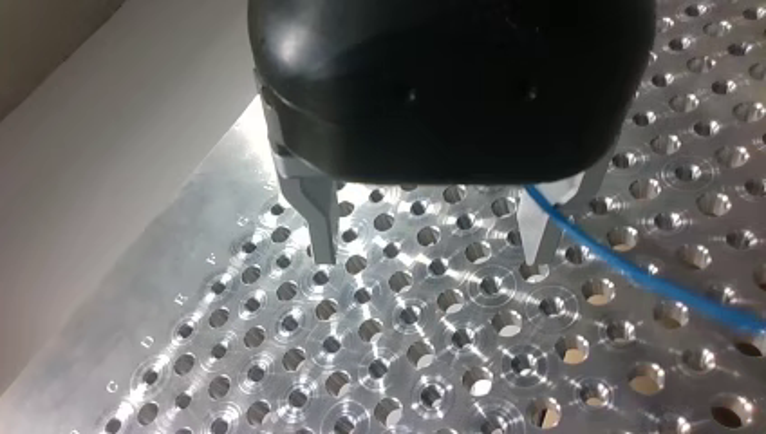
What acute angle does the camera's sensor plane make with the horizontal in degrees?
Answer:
~42 degrees
